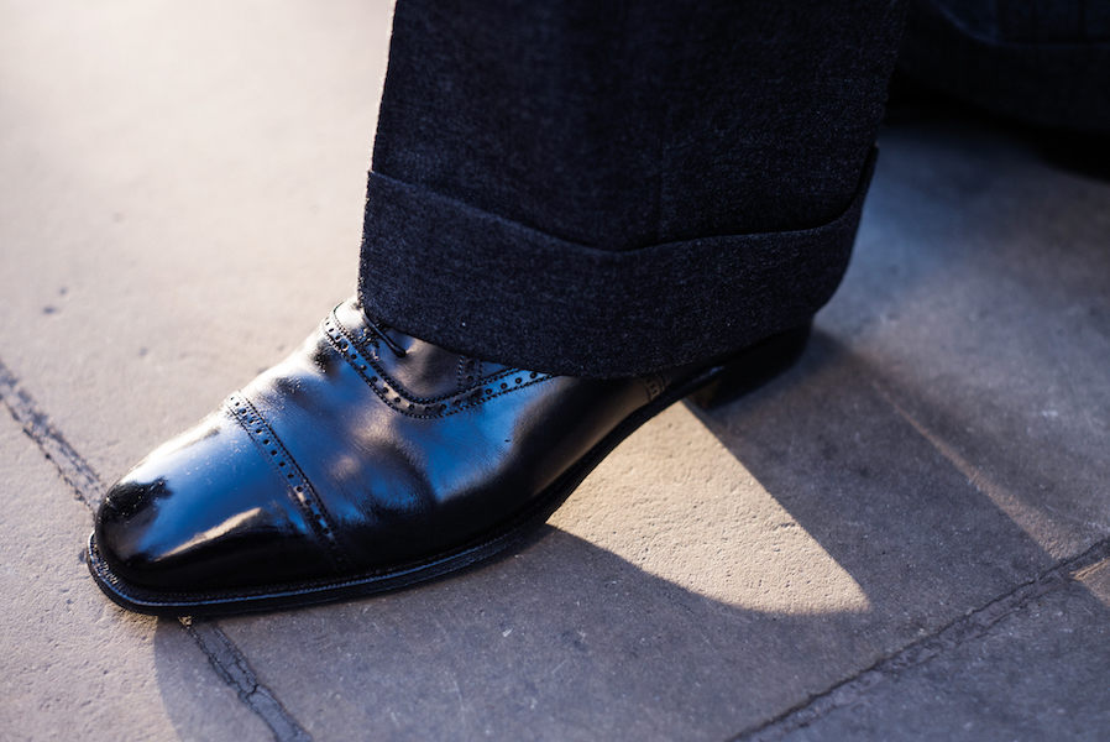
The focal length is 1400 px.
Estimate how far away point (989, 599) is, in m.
0.535
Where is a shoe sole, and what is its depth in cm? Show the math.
Location: (483, 548)
Edges: (127, 607), (800, 355)
Span in pixels = √((800 - 127)² + (607 - 355)²) = 719 px
Real span ≈ 27.6 cm
Depth = focal length × real span / span in pixels = 1400 × 27.6 / 719 = 53.7 cm
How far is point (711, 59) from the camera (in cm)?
47.6
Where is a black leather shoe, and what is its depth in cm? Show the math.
Location: (370, 470)
Edges: (93, 549), (800, 346)
Span in pixels = √((800 - 93)² + (549 - 346)²) = 736 px
Real span ≈ 27.3 cm
Depth = focal length × real span / span in pixels = 1400 × 27.3 / 736 = 51.9 cm
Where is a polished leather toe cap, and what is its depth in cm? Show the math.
Location: (208, 516)
Edges: (99, 508), (309, 523)
Span in pixels = √((309 - 99)² + (523 - 508)²) = 211 px
Real span ≈ 7.6 cm
Depth = focal length × real span / span in pixels = 1400 × 7.6 / 211 = 50.4 cm
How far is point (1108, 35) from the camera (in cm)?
70.0
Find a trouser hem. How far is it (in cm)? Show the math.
Location: (588, 285)
Edges: (362, 277), (830, 296)
Span in pixels = √((830 - 362)² + (296 - 277)²) = 468 px
Real span ≈ 17.0 cm
Depth = focal length × real span / span in pixels = 1400 × 17.0 / 468 = 50.9 cm
